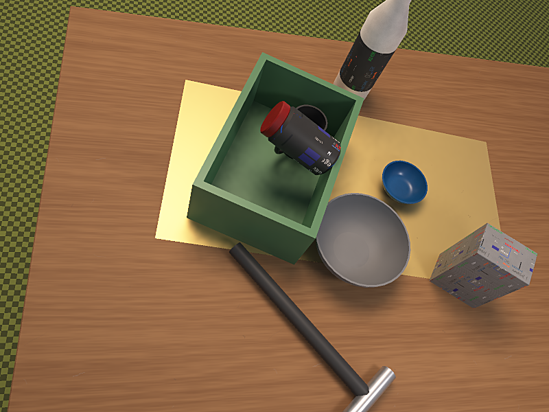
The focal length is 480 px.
Please report the distance between the lens and the hammer seen at (316, 338). I need it in centimetres. Digits only. 75.6
How far is the jar seen at (300, 139) from me, looking through this camera? I need it in centimetres. Digits only. 75.9
I want to know how far the bowl seen at (363, 240) is from the camera. I need it in centimetres. Digits only. 87.7
